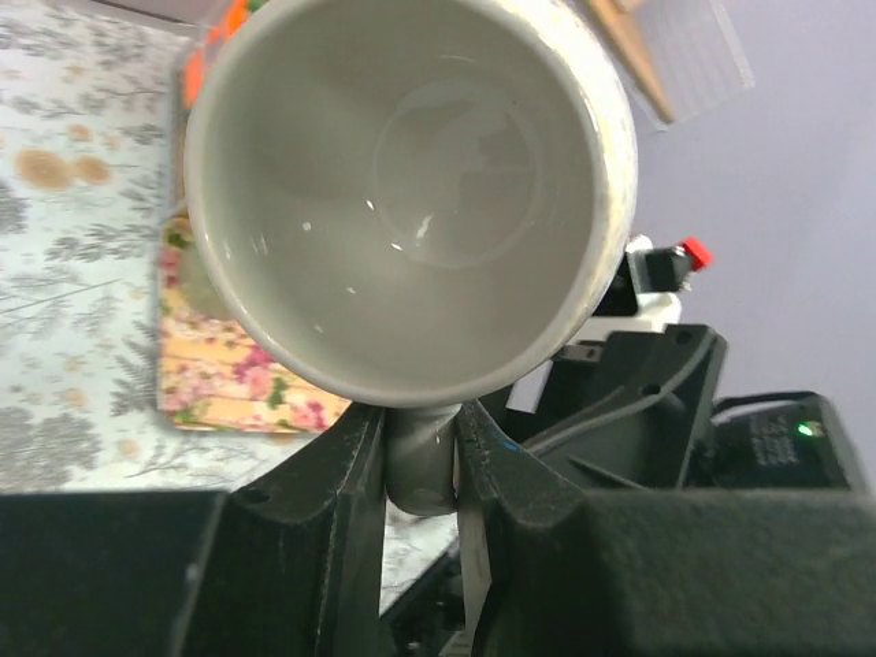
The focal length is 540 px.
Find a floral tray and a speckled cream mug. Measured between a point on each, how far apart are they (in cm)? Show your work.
Floral tray: pixel (221, 383), depth ≈ 52.1 cm
Speckled cream mug: pixel (412, 170), depth ≈ 13.3 cm
Gap in the image plane ≈ 21.6 cm
Depth gap = 52.1 - 13.3 = 38.8 cm
Straight-line distance = √(gap in the image plane² + depth gap²) = √(21.6² + 38.8²) = 44.4 cm
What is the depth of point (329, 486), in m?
0.079
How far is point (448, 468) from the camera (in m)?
0.125
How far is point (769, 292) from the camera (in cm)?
64.9
